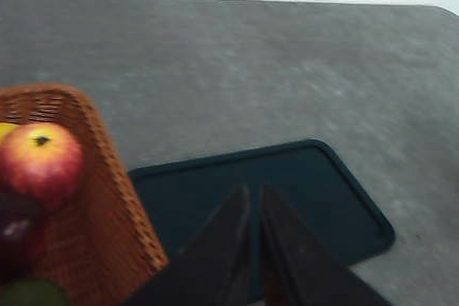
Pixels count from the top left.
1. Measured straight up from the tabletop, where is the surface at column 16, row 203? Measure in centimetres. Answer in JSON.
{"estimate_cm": 7.4}
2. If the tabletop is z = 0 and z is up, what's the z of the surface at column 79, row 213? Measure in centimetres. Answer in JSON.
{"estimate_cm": 1.6}
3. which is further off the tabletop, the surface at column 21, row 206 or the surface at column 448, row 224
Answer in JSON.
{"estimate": "surface at column 21, row 206"}
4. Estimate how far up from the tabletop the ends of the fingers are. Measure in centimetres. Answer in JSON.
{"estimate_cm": 29.3}
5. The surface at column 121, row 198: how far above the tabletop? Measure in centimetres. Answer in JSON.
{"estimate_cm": 6.4}
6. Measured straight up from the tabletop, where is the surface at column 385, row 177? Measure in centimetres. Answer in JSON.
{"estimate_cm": 0.0}
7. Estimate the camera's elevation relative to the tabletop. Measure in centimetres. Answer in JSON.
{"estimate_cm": 38.3}
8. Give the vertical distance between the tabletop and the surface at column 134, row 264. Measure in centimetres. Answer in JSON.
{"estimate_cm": 4.9}
